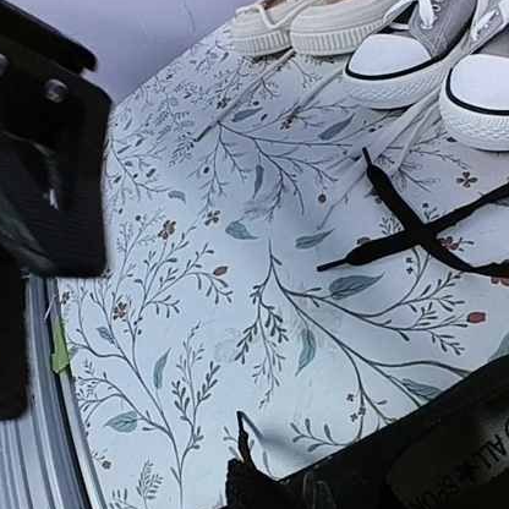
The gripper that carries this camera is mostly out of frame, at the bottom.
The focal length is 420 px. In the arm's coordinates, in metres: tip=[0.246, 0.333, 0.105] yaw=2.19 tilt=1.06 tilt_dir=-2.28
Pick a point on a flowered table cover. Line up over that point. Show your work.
Flowered table cover: pixel (211, 319)
Spot straight below the gripper: (301, 499)
Gap right in the image: about -0.102 m
Gap up in the image: about 0.119 m
Image right, in the arm's axes = (cos(yaw), sin(yaw)) = (cos(2.19), sin(2.19)) = (-0.580, 0.814)
Image up, in the arm's axes = (-sin(yaw), cos(yaw)) = (-0.814, -0.580)
Move = gap right * image right + gap up * image up = -0.102 * (-0.580, 0.814) + 0.119 * (-0.814, -0.580) = (-0.038, -0.152) m
New position = tip + move = (0.246, 0.333) + (-0.038, -0.152) = (0.208, 0.181) m
Distance to move = sqrt((-0.038)^2 + (-0.152)^2) = 0.157 m
Already lined up (within 0.02 m)? 0.157 >= 0.02, so no
